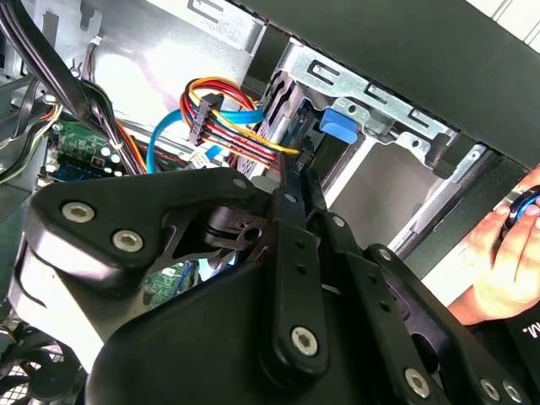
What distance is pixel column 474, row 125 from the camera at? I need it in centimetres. 13.4
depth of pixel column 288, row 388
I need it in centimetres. 6.1
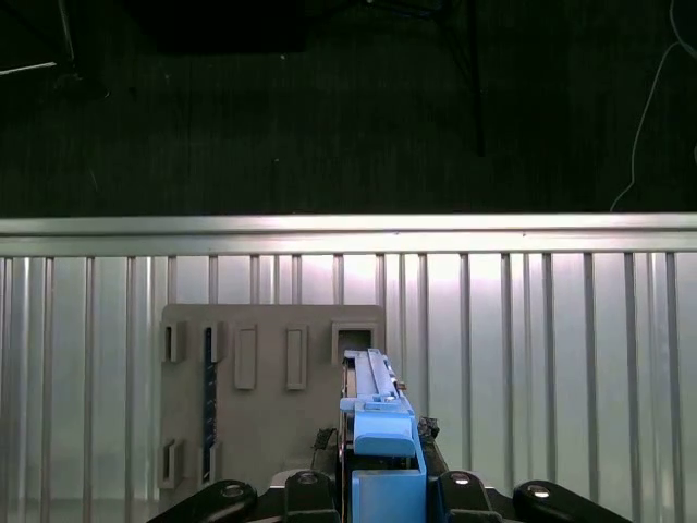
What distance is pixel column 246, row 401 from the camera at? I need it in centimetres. 39.4
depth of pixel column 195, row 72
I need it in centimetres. 124.4
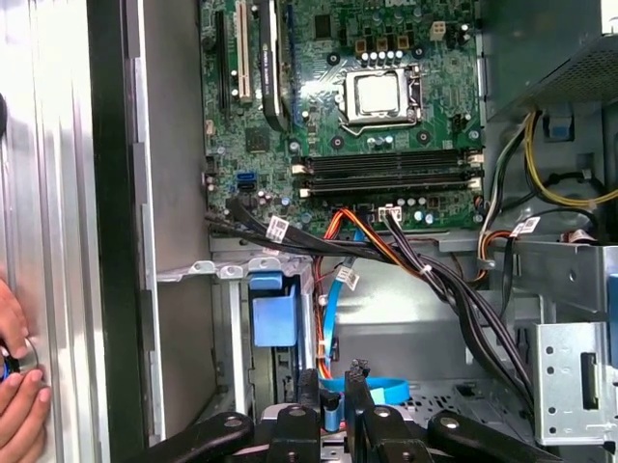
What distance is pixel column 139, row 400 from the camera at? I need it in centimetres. 19.1
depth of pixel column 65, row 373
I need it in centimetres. 38.1
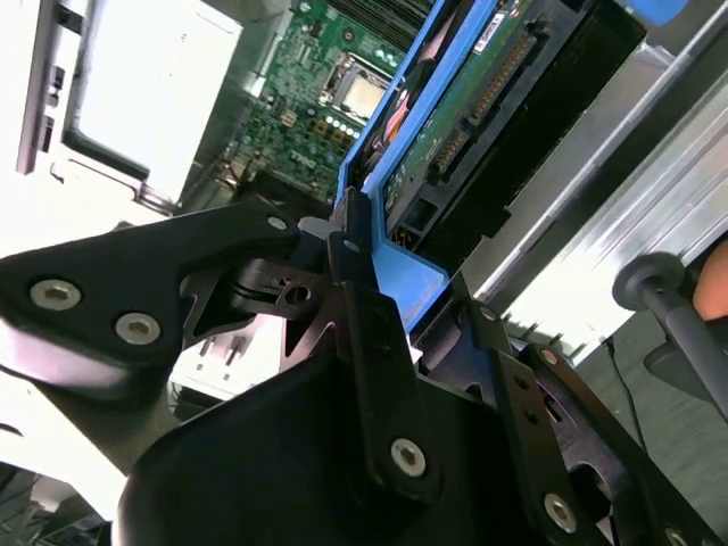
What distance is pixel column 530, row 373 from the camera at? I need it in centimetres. 10.2
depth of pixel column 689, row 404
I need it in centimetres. 184.1
